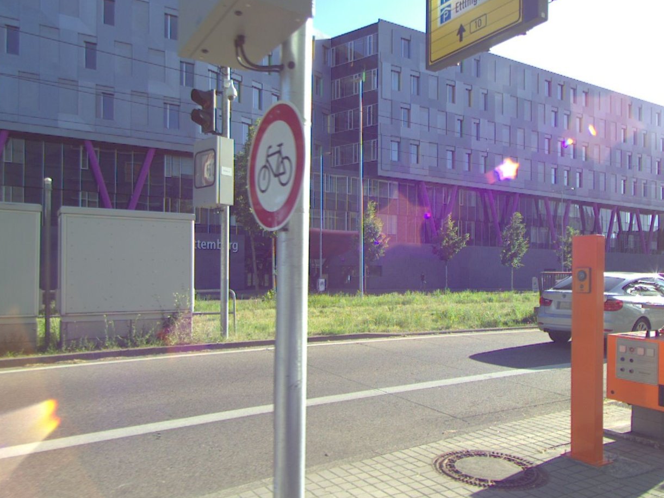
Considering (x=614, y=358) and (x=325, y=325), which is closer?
(x=614, y=358)

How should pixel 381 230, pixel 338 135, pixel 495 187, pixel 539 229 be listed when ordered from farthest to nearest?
pixel 539 229 → pixel 495 187 → pixel 381 230 → pixel 338 135

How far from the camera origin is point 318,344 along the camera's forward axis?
9.49m

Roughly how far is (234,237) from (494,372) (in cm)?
4310

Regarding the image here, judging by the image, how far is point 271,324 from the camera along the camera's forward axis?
12.1 metres

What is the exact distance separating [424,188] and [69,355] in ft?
186

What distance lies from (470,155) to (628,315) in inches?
2257

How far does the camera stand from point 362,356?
847 centimetres

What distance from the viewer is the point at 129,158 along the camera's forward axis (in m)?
45.3

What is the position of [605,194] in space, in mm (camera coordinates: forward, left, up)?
(79524, -40042, 7553)

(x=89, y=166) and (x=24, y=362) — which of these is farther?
(x=89, y=166)

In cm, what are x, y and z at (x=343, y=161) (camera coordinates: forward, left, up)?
(242, -5, 38)

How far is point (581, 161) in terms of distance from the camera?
7663 cm

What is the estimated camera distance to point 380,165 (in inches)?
2277

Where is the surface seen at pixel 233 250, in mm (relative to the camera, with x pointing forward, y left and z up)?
(48869, 8985, -117)

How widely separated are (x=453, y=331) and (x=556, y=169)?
68.8 metres

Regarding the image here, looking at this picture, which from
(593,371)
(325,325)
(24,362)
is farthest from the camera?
(325,325)

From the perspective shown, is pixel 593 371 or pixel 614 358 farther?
pixel 614 358

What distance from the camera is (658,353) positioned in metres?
4.21

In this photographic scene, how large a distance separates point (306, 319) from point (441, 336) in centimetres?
329

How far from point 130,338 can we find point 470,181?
60362 millimetres

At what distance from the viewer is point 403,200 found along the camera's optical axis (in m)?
60.8

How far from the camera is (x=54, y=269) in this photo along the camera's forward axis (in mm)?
8438
